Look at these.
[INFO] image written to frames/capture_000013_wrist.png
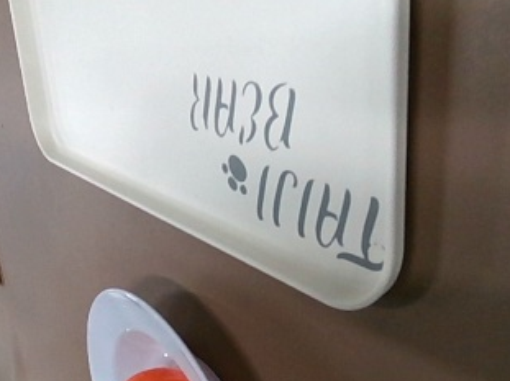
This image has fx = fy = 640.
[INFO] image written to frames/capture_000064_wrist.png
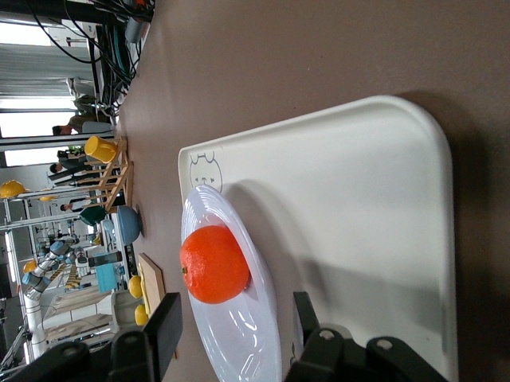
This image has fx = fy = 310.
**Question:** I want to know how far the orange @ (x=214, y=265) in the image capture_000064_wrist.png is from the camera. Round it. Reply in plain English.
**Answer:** Around 27 cm.

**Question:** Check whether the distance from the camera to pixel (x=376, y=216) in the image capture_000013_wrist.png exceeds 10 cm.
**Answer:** yes

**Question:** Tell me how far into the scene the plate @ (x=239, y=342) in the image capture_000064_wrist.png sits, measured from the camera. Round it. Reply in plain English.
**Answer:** Its depth is about 34 cm.

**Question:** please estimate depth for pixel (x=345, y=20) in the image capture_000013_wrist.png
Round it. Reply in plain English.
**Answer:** That's 23 cm.

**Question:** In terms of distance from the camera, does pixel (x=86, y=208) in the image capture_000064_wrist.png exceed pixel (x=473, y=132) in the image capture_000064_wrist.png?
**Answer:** yes

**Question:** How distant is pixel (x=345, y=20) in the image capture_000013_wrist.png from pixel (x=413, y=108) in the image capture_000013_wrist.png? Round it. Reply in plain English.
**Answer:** Estimated: 4 cm.

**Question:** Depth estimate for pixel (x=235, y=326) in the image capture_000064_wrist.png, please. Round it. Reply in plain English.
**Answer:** It's roughly 36 cm from the lens.

